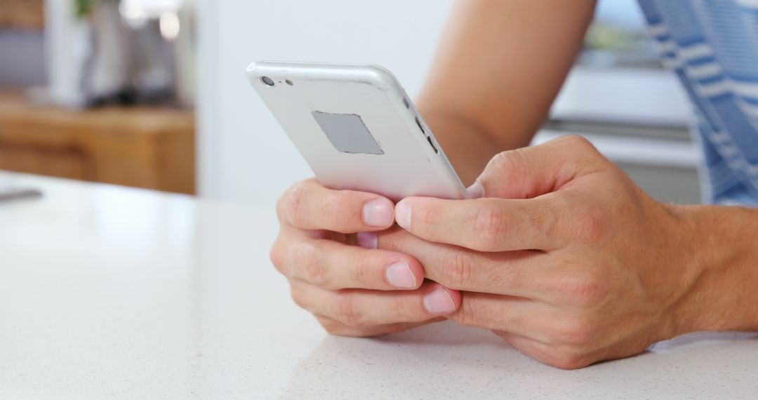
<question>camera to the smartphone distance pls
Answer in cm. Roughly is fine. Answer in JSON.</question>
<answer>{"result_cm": 61}</answer>
